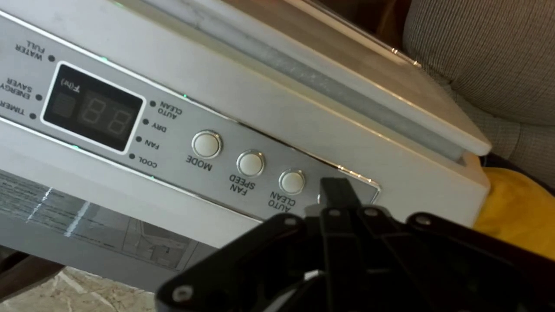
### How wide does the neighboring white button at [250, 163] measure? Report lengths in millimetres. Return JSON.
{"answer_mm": 15}

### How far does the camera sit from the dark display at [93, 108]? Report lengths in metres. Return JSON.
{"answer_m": 0.16}

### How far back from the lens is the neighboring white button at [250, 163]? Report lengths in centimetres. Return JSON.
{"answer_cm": 17}

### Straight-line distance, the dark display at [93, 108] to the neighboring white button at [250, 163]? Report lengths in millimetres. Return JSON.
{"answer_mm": 83}

